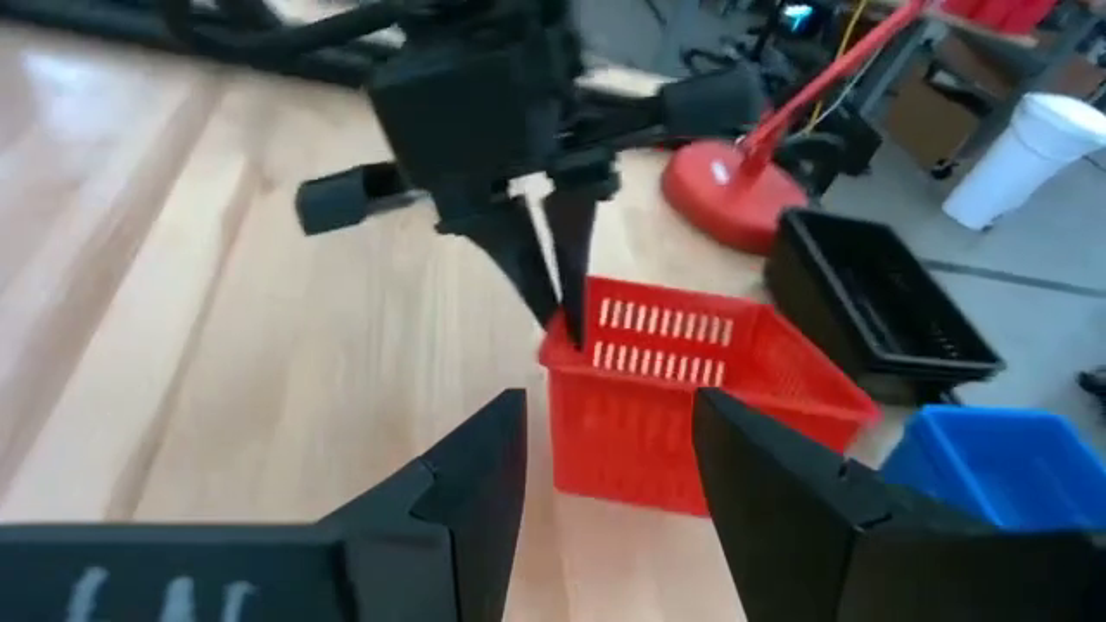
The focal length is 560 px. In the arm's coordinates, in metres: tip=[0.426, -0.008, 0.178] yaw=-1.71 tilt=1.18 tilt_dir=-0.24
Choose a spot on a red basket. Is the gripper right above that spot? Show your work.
Red basket: at (678, 339)
Where the gripper would land: below the image
Error right in the image ≈ 0.081 m
Error up in the image ≈ 0.141 m
Image right, in the arm's axes = (cos(yaw), sin(yaw)) = (cos(-1.71), sin(-1.71)) = (-0.139, -0.990)
Image up, in the arm's axes = (-sin(yaw), cos(yaw)) = (0.990, -0.139)
Move = error right × image right + error up × image up = 0.081 × (-0.139, -0.990) + 0.141 × (0.990, -0.139) = (0.128, -0.100) m
New position = tip + move = (0.426, -0.008) + (0.128, -0.100) = (0.554, -0.108) m
Distance to move = √(0.128² + (-0.100)²) = 0.162 m
Lined up (within 0.02 m)? 0.162 ≥ 0.02, so no
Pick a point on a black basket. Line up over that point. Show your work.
Black basket: at (832, 277)
Where the gripper would land: below the image
Error right in the image ≈ 0.210 m
Error up in the image ≈ 0.232 m
Image right, in the arm's axes = (cos(yaw), sin(yaw)) = (cos(-1.71), sin(-1.71)) = (-0.139, -0.990)
Image up, in the arm's axes = (-sin(yaw), cos(yaw)) = (0.990, -0.139)
Move = error right × image right + error up × image up = 0.210 × (-0.139, -0.990) + 0.232 × (0.990, -0.139) = (0.200, -0.240) m
New position = tip + move = (0.426, -0.008) + (0.200, -0.240) = (0.626, -0.248) m
Distance to move = √(0.200² + (-0.240)²) = 0.312 m
Lined up before moving (within 0.02 m)? 0.312 ≥ 0.02, so no
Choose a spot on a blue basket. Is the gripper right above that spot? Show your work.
Blue basket: at (999, 460)
Where the gripper would land: below the image
Error right in the image ≈ 0.321 m
Error up in the image ≈ 0.132 m
Image right, in the arm's axes = (cos(yaw), sin(yaw)) = (cos(-1.71), sin(-1.71)) = (-0.139, -0.990)
Image up, in the arm's axes = (-sin(yaw), cos(yaw)) = (0.990, -0.139)
Move = error right × image right + error up × image up = 0.321 × (-0.139, -0.990) + 0.132 × (0.990, -0.139) = (0.086, -0.336) m
New position = tip + move = (0.426, -0.008) + (0.086, -0.336) = (0.512, -0.344) m
Distance to move = √(0.086² + (-0.336)²) = 0.347 m
Lined up (within 0.02 m)? 0.347 ≥ 0.02, so no
